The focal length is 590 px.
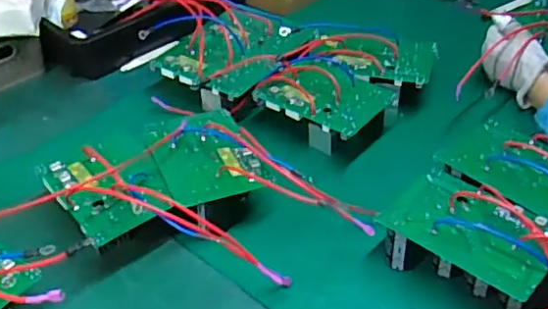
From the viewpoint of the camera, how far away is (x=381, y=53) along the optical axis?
2.676ft

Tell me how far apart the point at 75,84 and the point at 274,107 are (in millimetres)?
348

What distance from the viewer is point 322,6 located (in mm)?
1050

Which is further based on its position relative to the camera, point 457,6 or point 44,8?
point 457,6

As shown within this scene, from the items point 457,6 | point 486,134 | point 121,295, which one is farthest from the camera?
point 457,6

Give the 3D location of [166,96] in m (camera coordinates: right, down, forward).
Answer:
(-0.155, -0.083, 0.852)

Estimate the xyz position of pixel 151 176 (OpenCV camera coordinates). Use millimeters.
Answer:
(-132, 23, 639)

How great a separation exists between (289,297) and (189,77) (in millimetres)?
353

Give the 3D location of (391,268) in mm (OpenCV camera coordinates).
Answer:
(120, 116, 601)

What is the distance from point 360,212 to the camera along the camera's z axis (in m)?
0.605

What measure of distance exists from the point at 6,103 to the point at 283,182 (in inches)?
18.54

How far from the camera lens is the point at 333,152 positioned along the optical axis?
0.743 meters

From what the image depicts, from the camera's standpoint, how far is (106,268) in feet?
2.010

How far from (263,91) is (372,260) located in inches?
10.75

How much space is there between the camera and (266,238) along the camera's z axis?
0.619 m

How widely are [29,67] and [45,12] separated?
0.297 ft

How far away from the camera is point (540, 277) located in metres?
0.510

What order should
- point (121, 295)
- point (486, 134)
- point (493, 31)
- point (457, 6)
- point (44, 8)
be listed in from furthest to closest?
point (457, 6)
point (44, 8)
point (493, 31)
point (486, 134)
point (121, 295)

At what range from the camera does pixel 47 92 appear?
89.3 centimetres

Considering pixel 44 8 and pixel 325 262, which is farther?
pixel 44 8

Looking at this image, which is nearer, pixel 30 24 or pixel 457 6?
pixel 30 24

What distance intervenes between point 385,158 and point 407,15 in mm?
439

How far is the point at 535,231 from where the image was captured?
54.2cm
